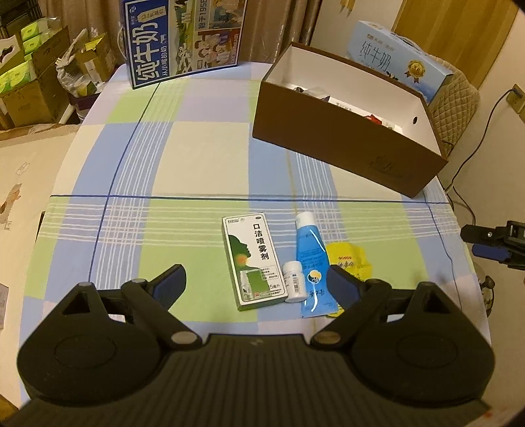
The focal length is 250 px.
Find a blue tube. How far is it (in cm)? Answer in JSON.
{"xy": [310, 263], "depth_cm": 30.8}
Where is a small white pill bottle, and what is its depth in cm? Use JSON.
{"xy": [294, 281], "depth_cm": 27.9}
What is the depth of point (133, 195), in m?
0.34
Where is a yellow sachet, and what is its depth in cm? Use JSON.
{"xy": [349, 261], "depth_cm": 30.7}
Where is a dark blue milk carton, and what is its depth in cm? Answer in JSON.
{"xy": [183, 39], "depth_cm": 43.5}
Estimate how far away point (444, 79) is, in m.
0.39
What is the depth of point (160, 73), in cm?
47.9
